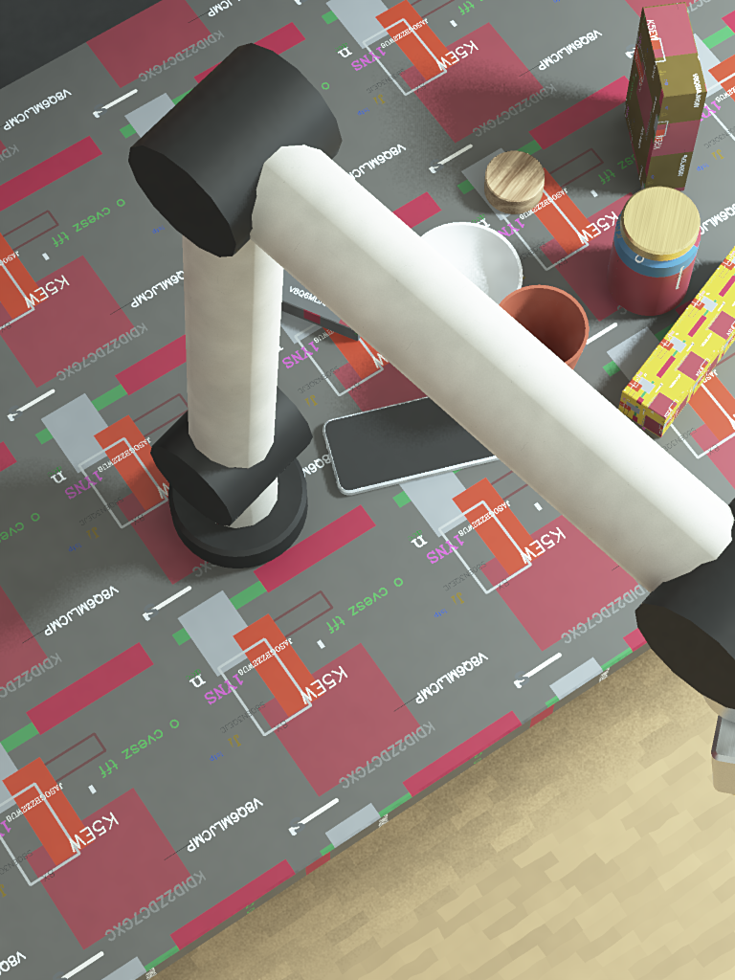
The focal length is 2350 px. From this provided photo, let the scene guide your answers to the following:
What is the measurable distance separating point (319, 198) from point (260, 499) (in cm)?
57.8

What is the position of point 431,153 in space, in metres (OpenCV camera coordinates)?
(0.060, -0.315, 2.198)

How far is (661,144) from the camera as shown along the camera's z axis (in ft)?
6.890

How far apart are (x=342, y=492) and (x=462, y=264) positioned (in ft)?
0.827

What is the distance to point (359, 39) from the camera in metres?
2.250

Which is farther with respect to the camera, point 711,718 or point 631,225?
point 711,718

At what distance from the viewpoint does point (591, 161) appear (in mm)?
2195

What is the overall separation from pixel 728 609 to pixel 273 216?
1.194 feet

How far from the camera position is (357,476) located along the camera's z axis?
2.056 metres

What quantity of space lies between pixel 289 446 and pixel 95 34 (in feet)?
1.822

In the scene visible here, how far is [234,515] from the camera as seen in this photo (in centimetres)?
190.8

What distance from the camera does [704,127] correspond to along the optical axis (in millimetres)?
2209

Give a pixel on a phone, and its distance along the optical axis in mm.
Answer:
[398,446], 2068 mm

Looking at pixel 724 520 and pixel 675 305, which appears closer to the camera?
pixel 724 520

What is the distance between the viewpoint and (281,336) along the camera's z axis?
212.1cm

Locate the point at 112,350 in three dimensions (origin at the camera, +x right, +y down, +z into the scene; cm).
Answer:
(-23.0, -12.6, 211.6)

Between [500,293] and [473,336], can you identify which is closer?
[473,336]

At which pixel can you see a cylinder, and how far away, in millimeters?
(514, 182), 2157 millimeters

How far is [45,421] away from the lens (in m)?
2.087
